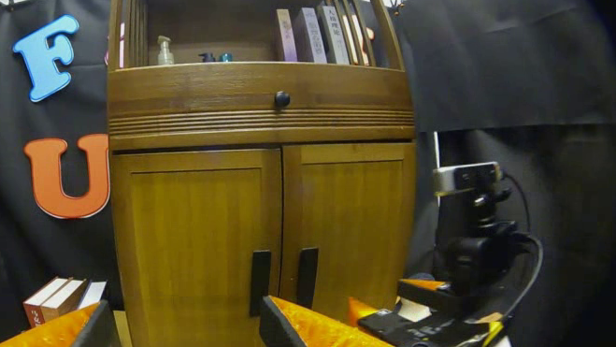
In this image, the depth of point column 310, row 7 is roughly thirty-four inches.
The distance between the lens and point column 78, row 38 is twenty-eight inches.
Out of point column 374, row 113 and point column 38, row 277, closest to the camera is point column 374, row 113.
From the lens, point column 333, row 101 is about twenty-one inches away.
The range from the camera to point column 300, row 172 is twenty inches.
